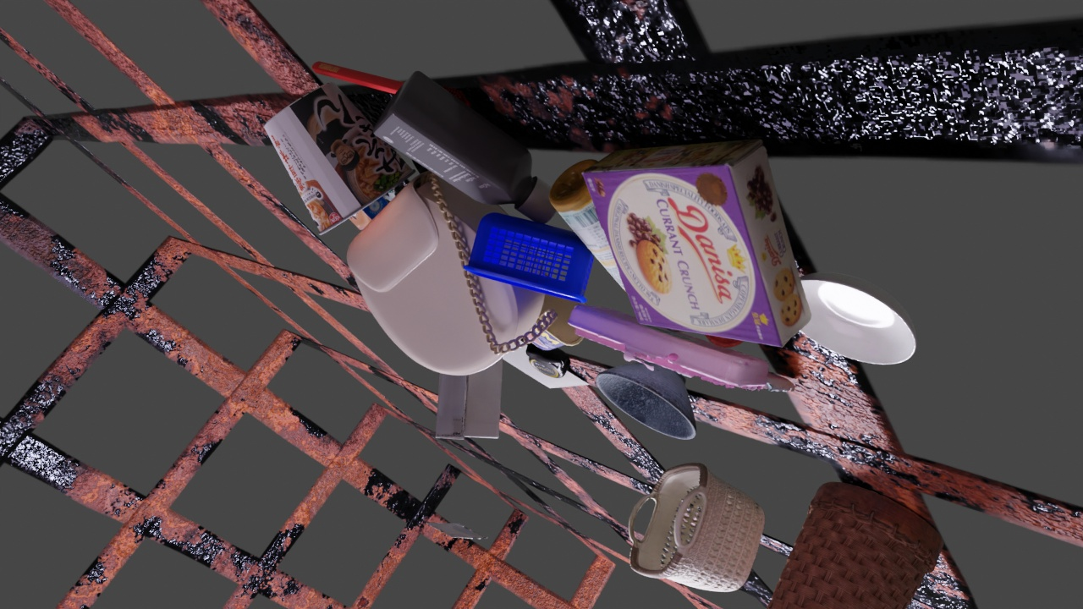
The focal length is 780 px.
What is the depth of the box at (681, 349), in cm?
78.2
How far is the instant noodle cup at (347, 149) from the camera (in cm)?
81.8
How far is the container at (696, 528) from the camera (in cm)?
122.5
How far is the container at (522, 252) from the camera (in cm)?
72.4
